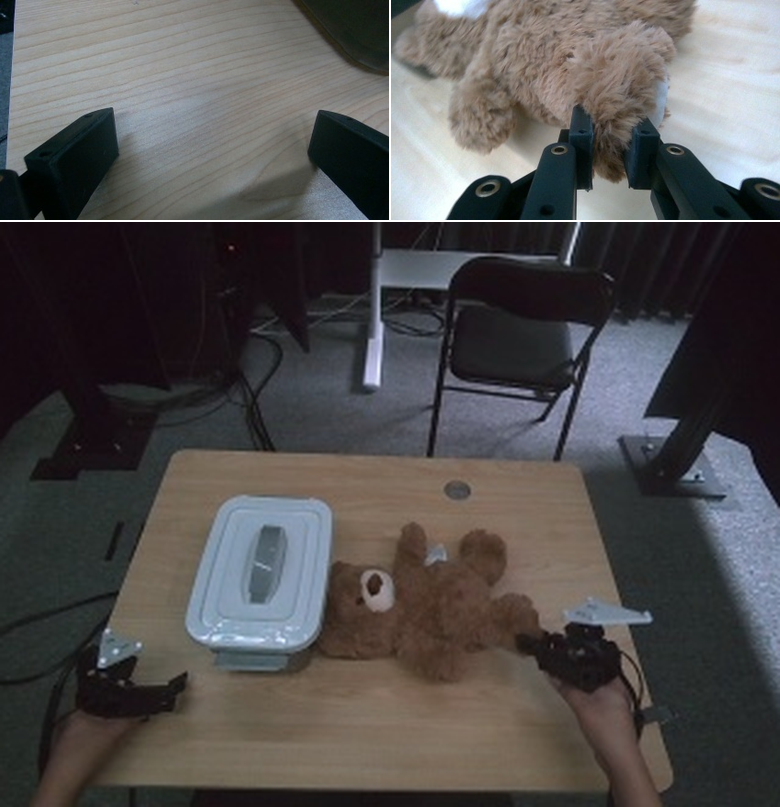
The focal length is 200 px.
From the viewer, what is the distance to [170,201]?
91 mm

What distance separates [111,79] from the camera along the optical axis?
116 millimetres

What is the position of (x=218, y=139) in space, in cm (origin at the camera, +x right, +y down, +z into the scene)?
(1.2, 1.5, 10.2)

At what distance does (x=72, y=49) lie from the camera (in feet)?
0.411

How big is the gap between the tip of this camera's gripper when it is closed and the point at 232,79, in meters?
0.029

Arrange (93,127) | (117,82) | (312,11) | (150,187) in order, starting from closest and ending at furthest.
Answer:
(93,127), (150,187), (117,82), (312,11)

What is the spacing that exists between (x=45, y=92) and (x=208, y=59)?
0.097m

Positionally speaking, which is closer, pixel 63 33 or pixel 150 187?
pixel 150 187

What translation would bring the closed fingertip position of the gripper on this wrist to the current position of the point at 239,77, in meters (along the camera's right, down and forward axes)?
(0.017, -0.027, 0.004)

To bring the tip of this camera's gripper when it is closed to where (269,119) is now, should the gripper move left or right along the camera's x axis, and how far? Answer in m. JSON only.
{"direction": "right", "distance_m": 0.031}

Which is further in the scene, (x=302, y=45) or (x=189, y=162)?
(x=302, y=45)

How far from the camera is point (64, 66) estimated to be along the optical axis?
0.120m

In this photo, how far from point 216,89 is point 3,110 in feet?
3.106

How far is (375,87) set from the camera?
112 mm

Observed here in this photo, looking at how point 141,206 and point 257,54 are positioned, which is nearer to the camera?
point 141,206

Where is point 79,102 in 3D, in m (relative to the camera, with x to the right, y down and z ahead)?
(-0.064, -0.004, 0.110)

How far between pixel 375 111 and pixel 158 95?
118 millimetres

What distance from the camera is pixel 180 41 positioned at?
12.8cm

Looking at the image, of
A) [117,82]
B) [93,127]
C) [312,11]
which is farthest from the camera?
[312,11]

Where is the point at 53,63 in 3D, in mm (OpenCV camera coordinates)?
(-86, -28, 121)

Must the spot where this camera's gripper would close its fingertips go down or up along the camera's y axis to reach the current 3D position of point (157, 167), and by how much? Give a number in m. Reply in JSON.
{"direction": "down", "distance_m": 0.020}

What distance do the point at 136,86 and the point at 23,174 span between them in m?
0.069

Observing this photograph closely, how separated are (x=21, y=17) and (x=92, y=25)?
0.167 ft

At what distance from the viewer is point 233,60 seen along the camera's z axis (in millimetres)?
122

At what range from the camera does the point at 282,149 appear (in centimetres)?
10.0

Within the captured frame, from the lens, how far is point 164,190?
9.2cm

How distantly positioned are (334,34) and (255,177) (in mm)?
108
